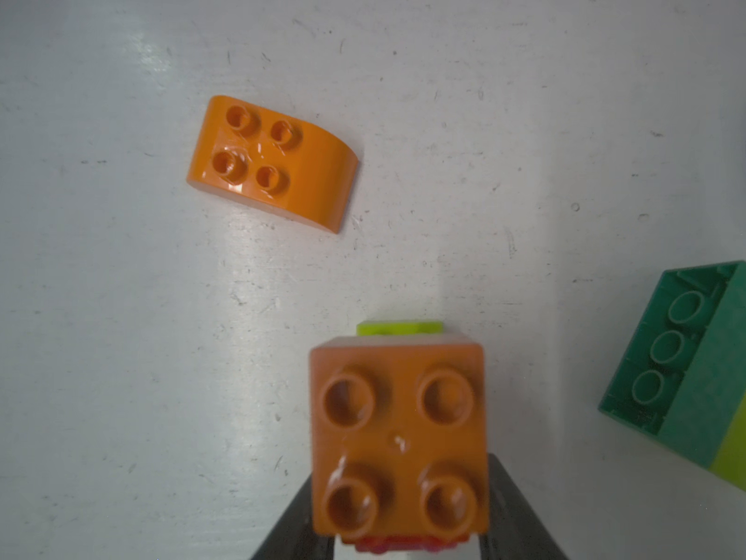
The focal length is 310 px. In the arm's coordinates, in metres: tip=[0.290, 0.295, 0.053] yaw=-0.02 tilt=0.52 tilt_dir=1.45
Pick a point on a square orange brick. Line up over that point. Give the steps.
Square orange brick: at (396, 425)
Spot straight below the gripper: (388, 427)
Offset right in the picture ≈ -0.003 m
Offset up in the picture ≈ 0.024 m
Picture right, in the arm's axes = (cos(yaw), sin(yaw)) = (cos(-0.02), sin(-0.02)) = (1.000, -0.020)
Picture up, in the arm's axes = (-sin(yaw), cos(yaw)) = (0.020, 1.000)
Move = offset right · picture right + offset up · picture up = -0.003 · (1.000, -0.020) + 0.024 · (0.020, 1.000) = (-0.003, 0.024) m
Goal = tip + move = (0.290, 0.295) + (-0.003, 0.024) = (0.287, 0.319) m
Distance to move = √((-0.003)² + 0.024²) = 0.024 m
Lined up before moving (within 0.02 m)? 0.024 ≥ 0.02, so no
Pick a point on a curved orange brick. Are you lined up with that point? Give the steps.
Curved orange brick: at (272, 162)
Spot straight below the gripper: (388, 427)
Offset right in the picture ≈ -0.045 m
Offset up in the picture ≈ 0.097 m
Picture right, in the arm's axes = (cos(yaw), sin(yaw)) = (cos(-0.02), sin(-0.02)) = (1.000, -0.020)
Picture up, in the arm's axes = (-sin(yaw), cos(yaw)) = (0.020, 1.000)
Move = offset right · picture right + offset up · picture up = -0.045 · (1.000, -0.020) + 0.097 · (0.020, 1.000) = (-0.043, 0.098) m
Goal = tip + move = (0.290, 0.295) + (-0.043, 0.098) = (0.247, 0.393) m
Distance to move = √((-0.043)² + 0.098²) = 0.107 m
Lined up (within 0.02 m)? 0.107 ≥ 0.02, so no
